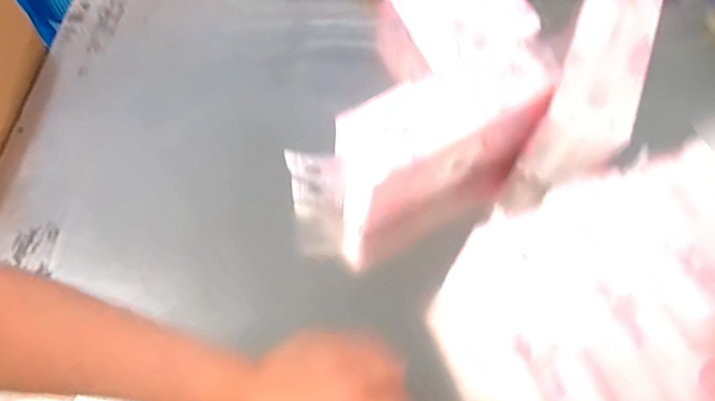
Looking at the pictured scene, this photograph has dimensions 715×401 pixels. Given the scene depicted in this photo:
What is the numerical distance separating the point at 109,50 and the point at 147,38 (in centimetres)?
5.7

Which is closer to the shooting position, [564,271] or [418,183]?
[564,271]

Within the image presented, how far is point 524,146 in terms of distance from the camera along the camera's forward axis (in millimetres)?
617

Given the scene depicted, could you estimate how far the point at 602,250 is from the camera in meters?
0.464

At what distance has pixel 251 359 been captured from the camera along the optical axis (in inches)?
14.56

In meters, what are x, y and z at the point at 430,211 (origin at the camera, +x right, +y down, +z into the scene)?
(0.096, 0.015, 0.658)

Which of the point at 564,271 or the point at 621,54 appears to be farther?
the point at 621,54

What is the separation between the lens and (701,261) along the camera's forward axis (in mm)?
458

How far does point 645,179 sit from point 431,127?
22.1cm

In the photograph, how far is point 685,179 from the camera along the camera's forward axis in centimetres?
50.4

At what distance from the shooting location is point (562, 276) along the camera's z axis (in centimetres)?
46.0

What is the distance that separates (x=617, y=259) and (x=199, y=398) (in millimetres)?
375

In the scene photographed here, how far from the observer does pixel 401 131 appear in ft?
1.666

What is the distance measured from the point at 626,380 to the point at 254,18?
70.6 cm

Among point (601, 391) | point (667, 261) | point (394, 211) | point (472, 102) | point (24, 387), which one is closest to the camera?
point (24, 387)

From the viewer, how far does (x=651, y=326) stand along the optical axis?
1.381 feet

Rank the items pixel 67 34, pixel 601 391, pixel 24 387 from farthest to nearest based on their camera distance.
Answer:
1. pixel 67 34
2. pixel 601 391
3. pixel 24 387

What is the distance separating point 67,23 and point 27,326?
588 millimetres

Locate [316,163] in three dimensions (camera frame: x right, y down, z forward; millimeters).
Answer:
(-43, -39, 528)

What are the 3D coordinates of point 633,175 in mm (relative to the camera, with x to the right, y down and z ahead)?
(278, -25, 506)

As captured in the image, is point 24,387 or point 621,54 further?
point 621,54

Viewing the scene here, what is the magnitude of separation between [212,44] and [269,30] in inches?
3.68

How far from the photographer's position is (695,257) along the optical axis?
1.511 ft
